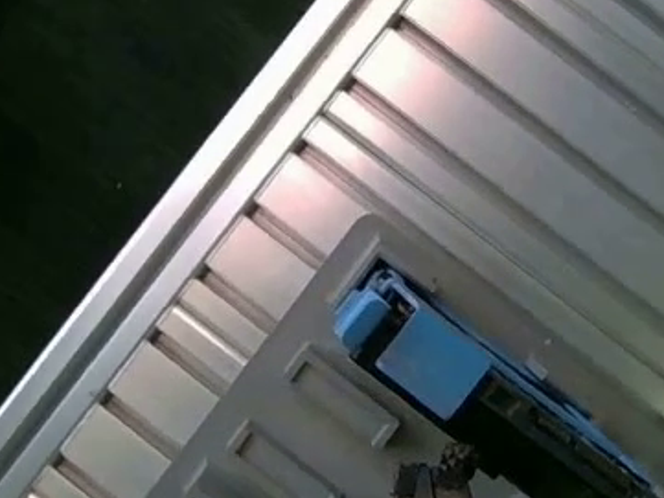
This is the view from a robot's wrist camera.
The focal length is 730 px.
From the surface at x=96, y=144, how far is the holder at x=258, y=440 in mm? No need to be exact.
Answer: 972 millimeters
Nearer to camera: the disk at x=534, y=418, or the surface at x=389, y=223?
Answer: the disk at x=534, y=418
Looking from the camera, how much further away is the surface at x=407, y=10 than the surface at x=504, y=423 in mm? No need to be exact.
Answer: 150 millimeters
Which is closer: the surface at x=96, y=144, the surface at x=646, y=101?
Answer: the surface at x=646, y=101
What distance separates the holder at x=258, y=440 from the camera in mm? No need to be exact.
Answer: 356 millimeters
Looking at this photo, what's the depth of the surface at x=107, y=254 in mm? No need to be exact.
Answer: 1225 millimeters
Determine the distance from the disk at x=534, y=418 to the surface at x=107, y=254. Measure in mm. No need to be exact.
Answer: 1102 millimeters
